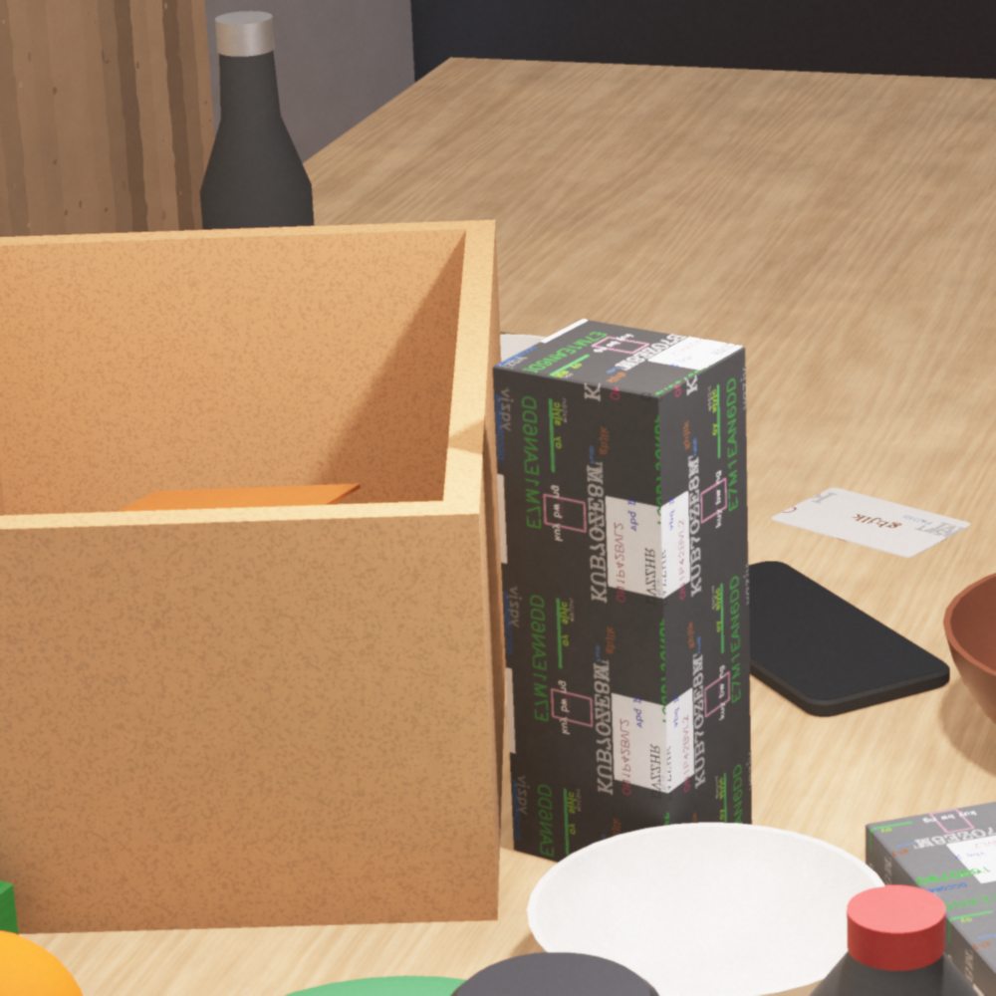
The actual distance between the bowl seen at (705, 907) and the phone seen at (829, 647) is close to 0.25 m.
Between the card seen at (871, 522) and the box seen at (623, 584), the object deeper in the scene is the card.
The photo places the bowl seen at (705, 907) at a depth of 1.25 m.
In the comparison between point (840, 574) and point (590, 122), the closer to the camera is point (840, 574).
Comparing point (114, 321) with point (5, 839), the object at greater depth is point (114, 321).
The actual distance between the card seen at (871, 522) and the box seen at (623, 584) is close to 0.41 m.
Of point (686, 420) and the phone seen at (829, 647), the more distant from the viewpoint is the phone seen at (829, 647).
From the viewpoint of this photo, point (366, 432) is 1.58 m away.
